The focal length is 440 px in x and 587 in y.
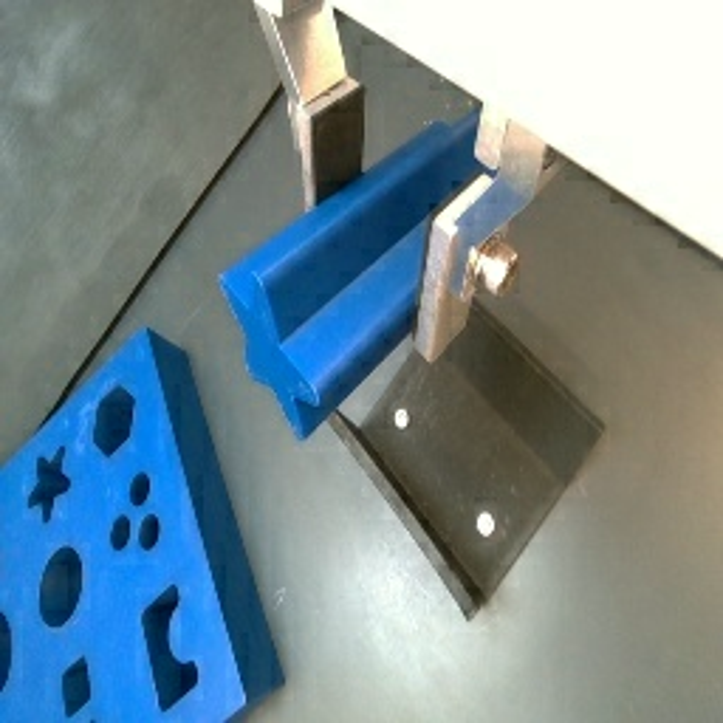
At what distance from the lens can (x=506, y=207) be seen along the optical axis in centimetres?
10.9

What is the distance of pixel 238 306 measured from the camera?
13.0cm

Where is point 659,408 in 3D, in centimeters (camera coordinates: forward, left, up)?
(26.6, -18.6, -2.0)

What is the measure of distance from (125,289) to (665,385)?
0.45 meters

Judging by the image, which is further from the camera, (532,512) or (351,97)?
(532,512)

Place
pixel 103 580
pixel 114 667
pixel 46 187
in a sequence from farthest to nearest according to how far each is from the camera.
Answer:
pixel 46 187 > pixel 103 580 > pixel 114 667

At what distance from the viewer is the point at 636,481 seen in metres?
0.26

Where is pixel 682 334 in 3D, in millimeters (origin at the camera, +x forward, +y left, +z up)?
(271, -204, 14)

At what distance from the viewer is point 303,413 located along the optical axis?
0.425 feet

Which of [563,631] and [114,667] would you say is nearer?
[563,631]

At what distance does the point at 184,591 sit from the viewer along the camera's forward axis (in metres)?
0.29

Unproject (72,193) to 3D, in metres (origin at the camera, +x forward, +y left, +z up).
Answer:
(0.403, 0.258, 0.118)

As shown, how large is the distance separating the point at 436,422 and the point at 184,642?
19.5 centimetres

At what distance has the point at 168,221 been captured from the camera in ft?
1.41

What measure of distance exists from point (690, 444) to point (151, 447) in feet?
1.16

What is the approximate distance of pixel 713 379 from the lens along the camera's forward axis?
0.26 metres

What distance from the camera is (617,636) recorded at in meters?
0.25

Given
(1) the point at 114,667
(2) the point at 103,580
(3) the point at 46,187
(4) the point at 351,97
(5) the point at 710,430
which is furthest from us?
(3) the point at 46,187

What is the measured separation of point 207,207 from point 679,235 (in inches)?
15.40

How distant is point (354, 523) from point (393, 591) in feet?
0.14

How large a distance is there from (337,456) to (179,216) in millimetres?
248

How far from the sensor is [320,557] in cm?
31.5

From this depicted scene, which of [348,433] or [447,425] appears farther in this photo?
[447,425]
